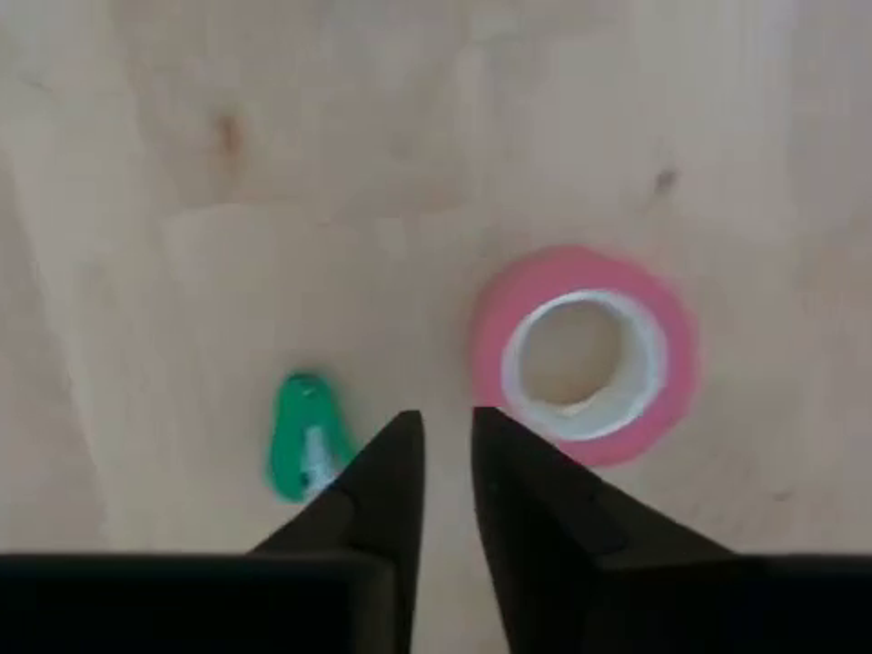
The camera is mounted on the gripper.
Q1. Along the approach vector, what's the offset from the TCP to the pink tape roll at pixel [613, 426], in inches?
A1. Depth-wise, along the approach, the pink tape roll at pixel [613, 426] lies in front of the fingers by 2.4 inches.

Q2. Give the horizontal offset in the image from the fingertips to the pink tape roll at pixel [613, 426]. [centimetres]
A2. To line the gripper up with the pink tape roll at pixel [613, 426], it needs to move 5.8 centimetres to the right.

